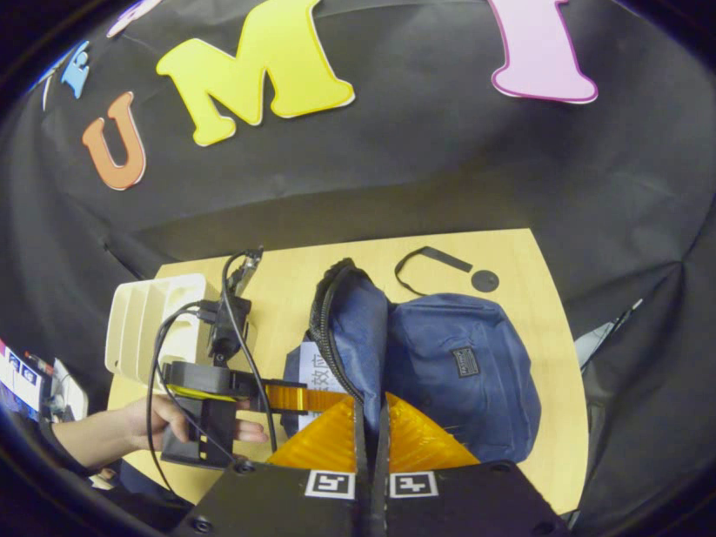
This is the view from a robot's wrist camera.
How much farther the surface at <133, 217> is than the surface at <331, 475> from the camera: 26.0 inches.
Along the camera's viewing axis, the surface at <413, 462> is 2.9 inches out.
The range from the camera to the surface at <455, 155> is 18.4 inches.
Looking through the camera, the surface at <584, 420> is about 11.3 inches away.
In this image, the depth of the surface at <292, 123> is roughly 18.4 inches.
